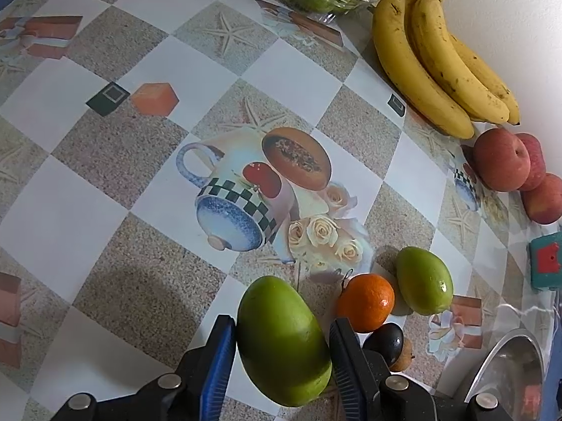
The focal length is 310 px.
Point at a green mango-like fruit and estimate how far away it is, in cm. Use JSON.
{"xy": [282, 346], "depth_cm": 11.0}
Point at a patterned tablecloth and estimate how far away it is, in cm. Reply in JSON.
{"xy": [84, 211], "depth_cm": 14.9}
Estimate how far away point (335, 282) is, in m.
0.201
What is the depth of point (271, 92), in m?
0.209
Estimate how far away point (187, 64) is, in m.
0.188
